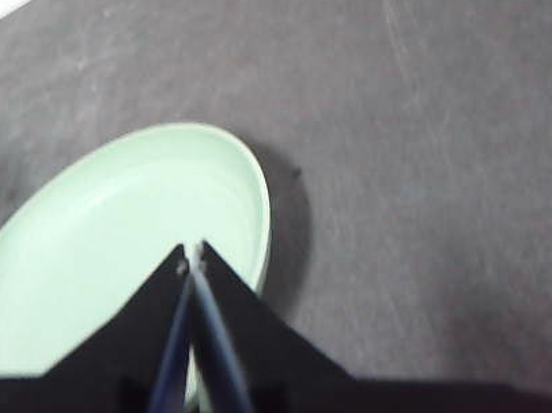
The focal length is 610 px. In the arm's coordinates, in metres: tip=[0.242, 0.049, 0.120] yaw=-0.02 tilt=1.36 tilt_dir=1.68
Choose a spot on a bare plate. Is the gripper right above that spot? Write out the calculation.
Bare plate: at (87, 238)
Where the gripper would land: below the image
Offset right in the image ≈ -0.126 m
Offset up in the image ≈ 0.160 m
Image right, in the arm's axes = (cos(yaw), sin(yaw)) = (cos(-0.02), sin(-0.02)) = (1.000, -0.020)
Image up, in the arm's axes = (-sin(yaw), cos(yaw)) = (0.020, 1.000)
Move = offset right × image right + offset up × image up = -0.126 × (1.000, -0.020) + 0.160 × (0.020, 1.000) = (-0.123, 0.163) m
New position = tip + move = (0.242, 0.049) + (-0.123, 0.163) = (0.119, 0.212) m
Distance to move = √((-0.123)² + 0.163²) = 0.204 m
Lined up (within 0.02 m)? 0.204 ≥ 0.02, so no
